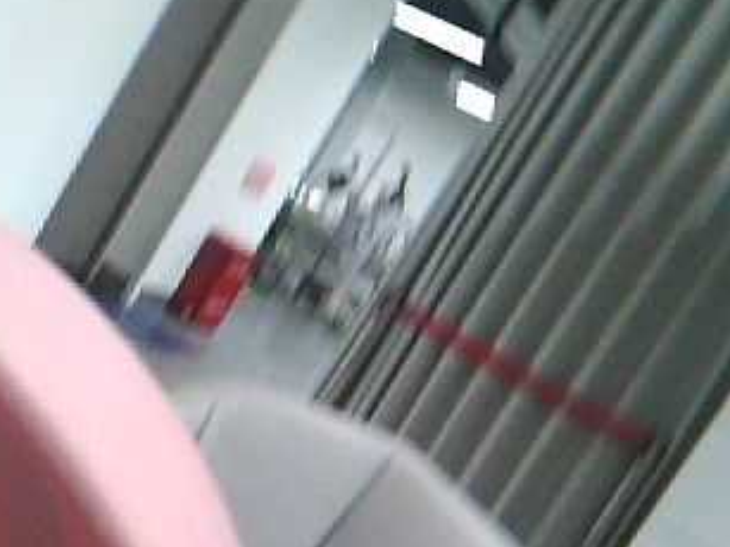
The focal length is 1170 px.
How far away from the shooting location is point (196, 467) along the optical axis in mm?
113

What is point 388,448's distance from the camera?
1.081 meters

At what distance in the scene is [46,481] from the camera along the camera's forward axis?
137 millimetres

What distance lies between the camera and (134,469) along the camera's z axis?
92 millimetres

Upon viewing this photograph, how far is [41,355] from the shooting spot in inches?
3.55

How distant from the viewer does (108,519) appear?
0.279ft

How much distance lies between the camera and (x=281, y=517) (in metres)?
1.031

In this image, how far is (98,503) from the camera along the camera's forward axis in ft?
0.279

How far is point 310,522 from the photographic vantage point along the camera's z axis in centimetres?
103.4
